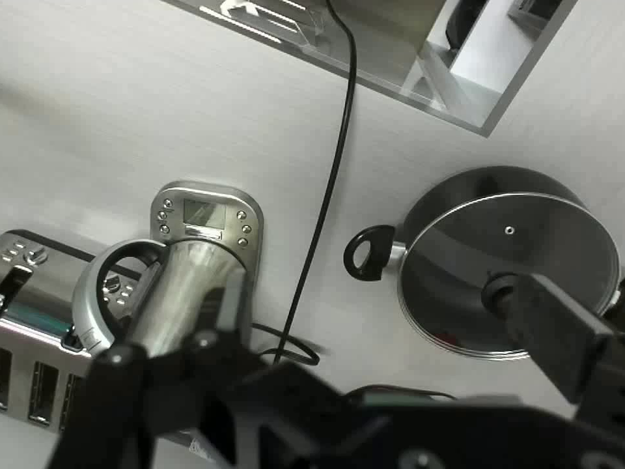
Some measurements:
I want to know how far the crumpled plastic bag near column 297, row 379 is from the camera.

Can't see any crumpled plastic bag

